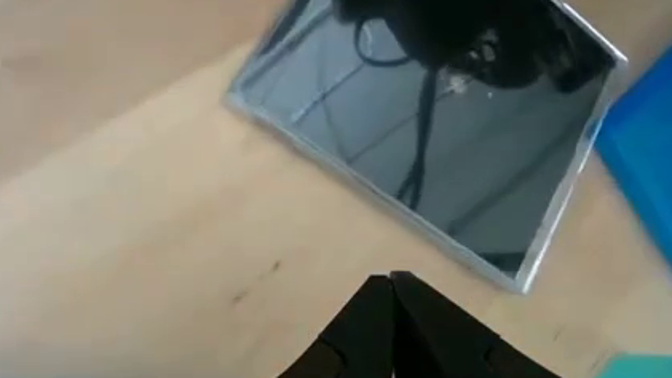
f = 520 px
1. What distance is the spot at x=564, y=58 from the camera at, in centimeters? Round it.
25
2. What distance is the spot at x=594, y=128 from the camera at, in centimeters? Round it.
25
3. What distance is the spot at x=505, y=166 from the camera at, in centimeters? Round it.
23
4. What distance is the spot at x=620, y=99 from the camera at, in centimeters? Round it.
26
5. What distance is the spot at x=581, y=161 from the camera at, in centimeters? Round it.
25
